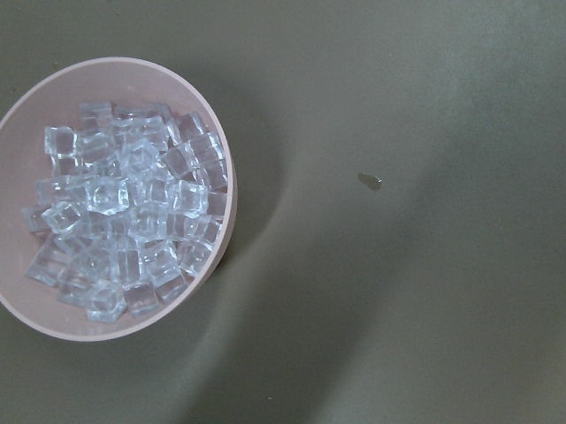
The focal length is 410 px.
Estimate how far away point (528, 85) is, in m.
0.335
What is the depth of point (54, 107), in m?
0.326
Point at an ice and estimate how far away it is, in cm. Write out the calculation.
Position in the image: (36, 224)
Opposite edges: (34, 206), (35, 231)
Apparent size = √((35 - 34)² + (231 - 206)²) = 25 px
Real size ≈ 2.1 cm
Depth = focal length · real size / apparent size = 410 · 2.1 / 25 = 34.4 cm
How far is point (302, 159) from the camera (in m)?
0.360
